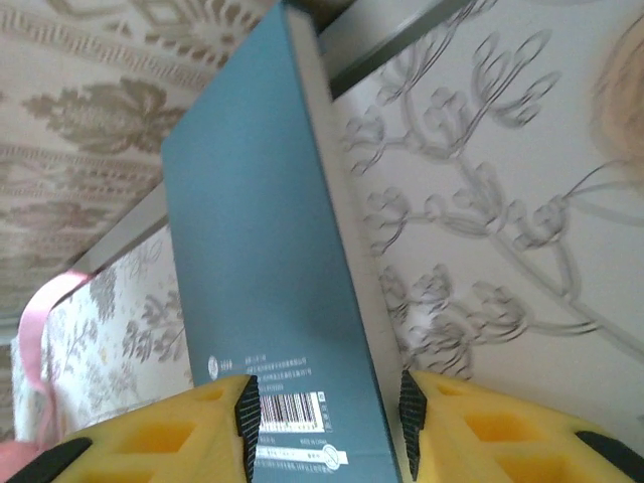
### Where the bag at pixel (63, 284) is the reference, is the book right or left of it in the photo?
right

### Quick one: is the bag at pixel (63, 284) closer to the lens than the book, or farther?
farther

